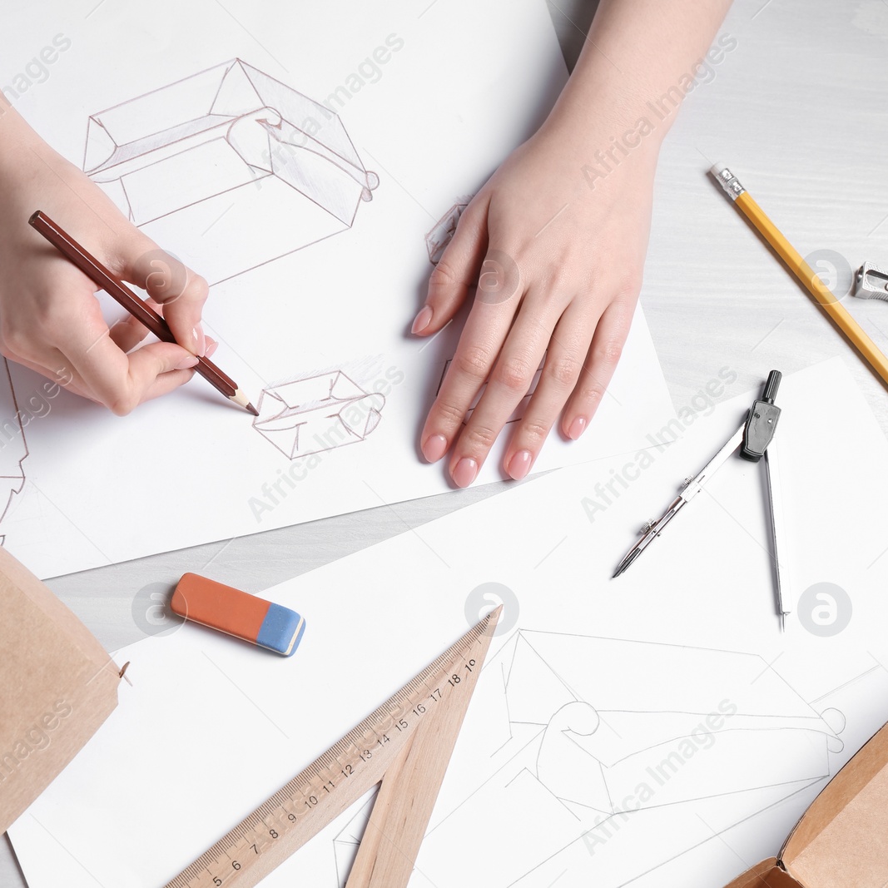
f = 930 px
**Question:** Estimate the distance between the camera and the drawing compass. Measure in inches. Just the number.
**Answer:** 16.3

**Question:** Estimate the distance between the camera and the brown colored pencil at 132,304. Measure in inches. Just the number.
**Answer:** 14.8

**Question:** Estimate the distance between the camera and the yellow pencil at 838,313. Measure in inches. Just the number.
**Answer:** 17.1

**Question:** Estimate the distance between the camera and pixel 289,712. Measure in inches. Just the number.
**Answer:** 15.1

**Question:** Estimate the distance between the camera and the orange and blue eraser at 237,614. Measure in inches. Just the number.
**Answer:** 15.3

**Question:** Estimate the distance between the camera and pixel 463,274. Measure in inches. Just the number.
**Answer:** 16.6

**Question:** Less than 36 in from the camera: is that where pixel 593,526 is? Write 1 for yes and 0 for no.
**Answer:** 1

